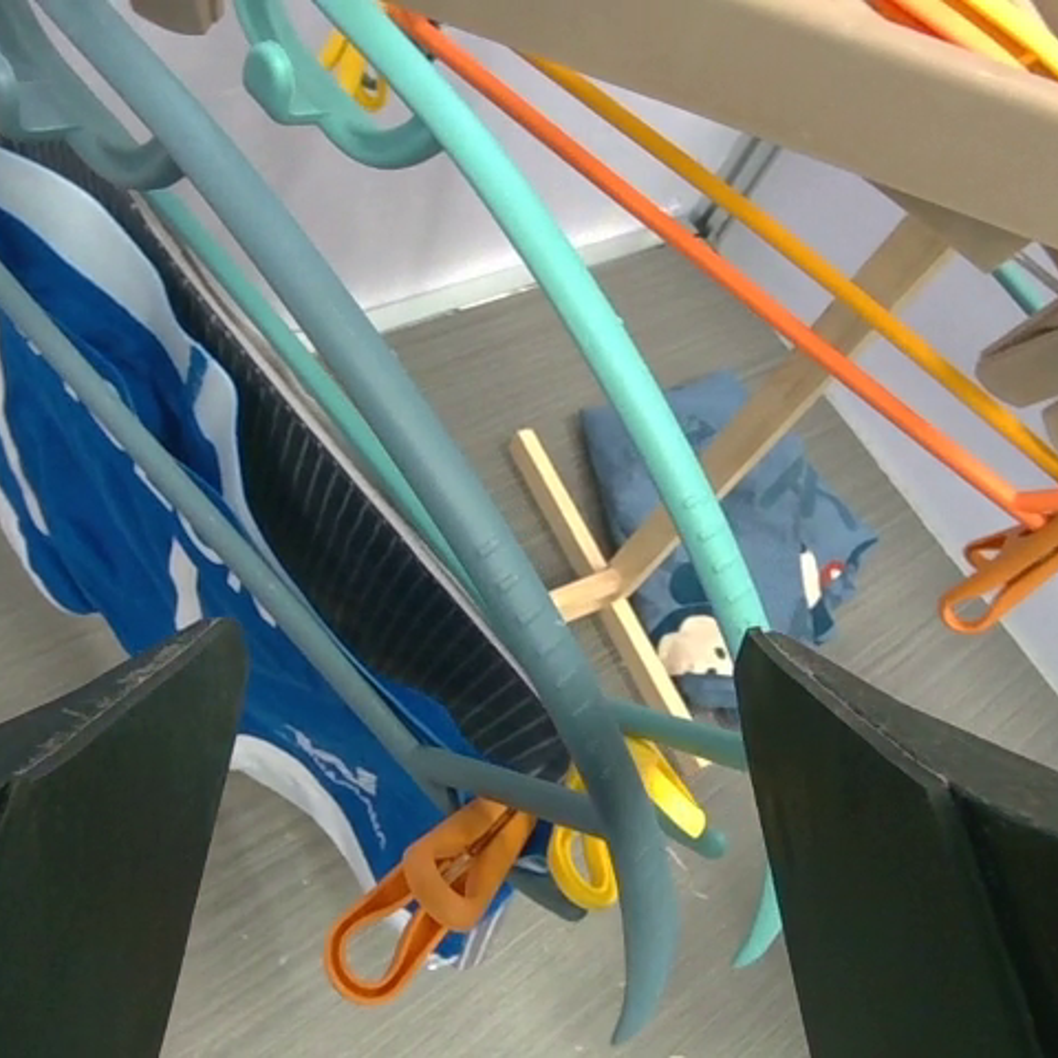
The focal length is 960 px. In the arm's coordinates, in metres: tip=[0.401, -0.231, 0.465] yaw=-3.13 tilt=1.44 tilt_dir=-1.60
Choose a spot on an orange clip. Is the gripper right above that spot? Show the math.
Orange clip: at (444, 880)
Spot straight below the gripper: (253, 994)
Offset right in the image ≈ 0.009 m
Offset up in the image ≈ -0.022 m, ignoring height (the point only appears above the landing spot because of the viewpoint)
Image right, in the arm's axes = (cos(yaw), sin(yaw)) = (cos(-3.13), sin(-3.13)) = (-1.000, -0.012)
Image up, in the arm's axes = (-sin(yaw), cos(yaw)) = (0.012, -1.000)
Move = offset right · image right + offset up · image up = 0.009 · (-1.000, -0.012) + (-0.022) · (0.012, -1.000) = (-0.009, 0.022) m
New position = tip + move = (0.401, -0.231) + (-0.009, 0.022) = (0.392, -0.209) m
Distance to move = √((-0.009)² + 0.022²) = 0.024 m
Lined up (within 0.02 m)? 0.024 ≥ 0.02, so no
